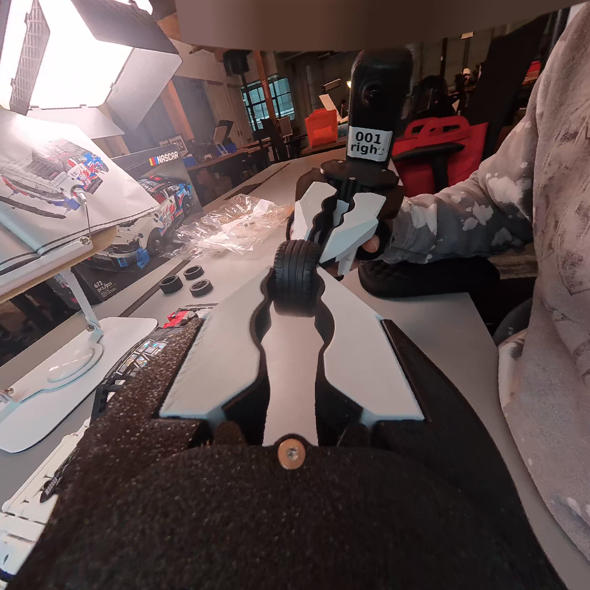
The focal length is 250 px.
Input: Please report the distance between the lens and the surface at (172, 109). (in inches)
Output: 140.8 inches
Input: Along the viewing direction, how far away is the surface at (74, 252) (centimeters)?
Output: 33.6 centimeters
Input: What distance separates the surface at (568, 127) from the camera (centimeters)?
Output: 16.4 centimeters
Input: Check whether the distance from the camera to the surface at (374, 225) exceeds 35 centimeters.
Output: no
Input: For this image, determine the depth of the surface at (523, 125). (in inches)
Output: 9.6 inches
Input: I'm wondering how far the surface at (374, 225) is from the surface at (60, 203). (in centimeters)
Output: 43.0 centimeters
